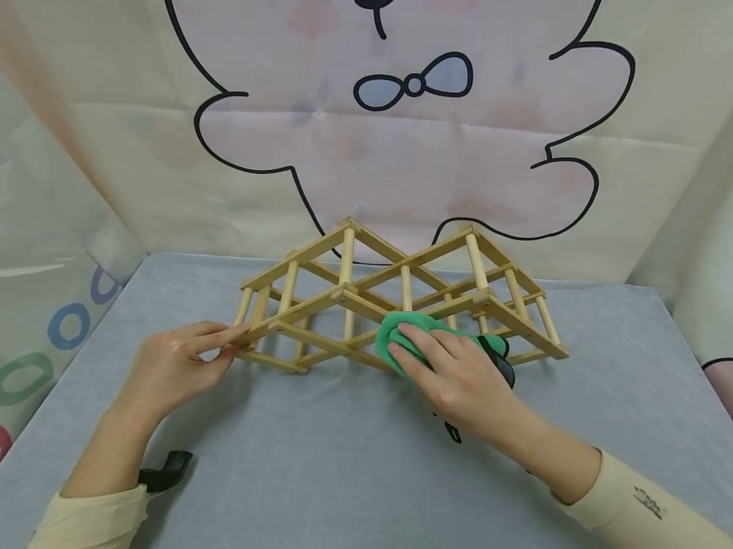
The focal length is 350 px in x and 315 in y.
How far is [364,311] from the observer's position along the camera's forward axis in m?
0.385

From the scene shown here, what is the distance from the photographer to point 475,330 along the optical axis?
1.949 feet

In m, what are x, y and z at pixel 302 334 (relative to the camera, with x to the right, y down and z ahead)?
(-0.077, 0.081, 0.440)

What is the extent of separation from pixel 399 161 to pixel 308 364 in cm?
37.2

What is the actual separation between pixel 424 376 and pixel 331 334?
0.275 metres

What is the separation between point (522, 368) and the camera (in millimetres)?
558

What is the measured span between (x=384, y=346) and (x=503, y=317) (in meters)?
0.139

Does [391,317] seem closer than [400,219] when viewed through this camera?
Yes

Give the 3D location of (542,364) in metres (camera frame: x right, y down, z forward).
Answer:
(0.291, 0.166, 0.560)

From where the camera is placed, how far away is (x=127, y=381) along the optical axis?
0.394m

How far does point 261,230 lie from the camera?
67.1 cm

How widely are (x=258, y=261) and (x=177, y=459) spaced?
381 mm

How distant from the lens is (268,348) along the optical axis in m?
0.573

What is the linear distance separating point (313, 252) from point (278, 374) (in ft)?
0.708

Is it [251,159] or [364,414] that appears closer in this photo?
[364,414]

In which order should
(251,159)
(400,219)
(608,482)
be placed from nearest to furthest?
(608,482) < (251,159) < (400,219)

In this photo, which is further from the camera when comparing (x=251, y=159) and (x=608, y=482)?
(x=251, y=159)

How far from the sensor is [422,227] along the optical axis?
65.6 cm

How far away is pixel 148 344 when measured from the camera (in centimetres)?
39.4

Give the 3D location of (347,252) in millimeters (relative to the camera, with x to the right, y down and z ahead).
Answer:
(-21, -28, 408)

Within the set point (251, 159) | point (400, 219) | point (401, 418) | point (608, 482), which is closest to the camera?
point (608, 482)

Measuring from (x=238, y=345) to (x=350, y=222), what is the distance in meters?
0.232

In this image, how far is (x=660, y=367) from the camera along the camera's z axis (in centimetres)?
55.6
